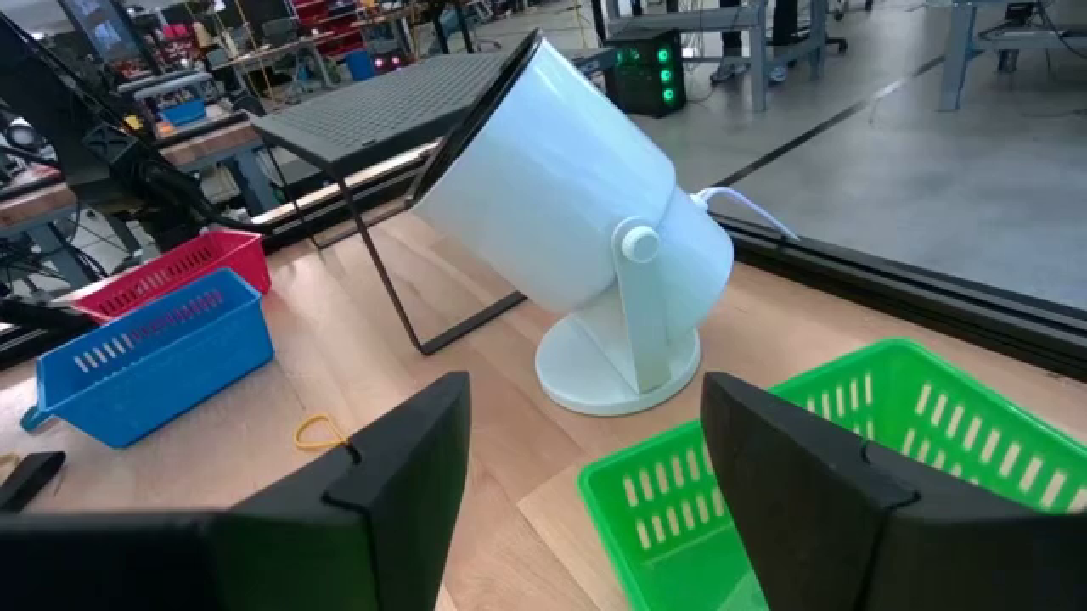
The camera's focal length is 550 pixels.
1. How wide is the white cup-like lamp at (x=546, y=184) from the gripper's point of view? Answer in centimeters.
I'd put it at 9.5 centimeters.
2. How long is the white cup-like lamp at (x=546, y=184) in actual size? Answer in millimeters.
Best guess, 196 millimeters.
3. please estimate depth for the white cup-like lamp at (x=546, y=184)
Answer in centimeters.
Maybe 23.5 centimeters.
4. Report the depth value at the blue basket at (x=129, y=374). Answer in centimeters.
Around 38.0 centimeters.
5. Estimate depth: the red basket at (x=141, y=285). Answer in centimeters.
Somewhere near 56.7 centimeters.
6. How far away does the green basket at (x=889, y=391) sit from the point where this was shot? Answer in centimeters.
I'd estimate 23.5 centimeters.
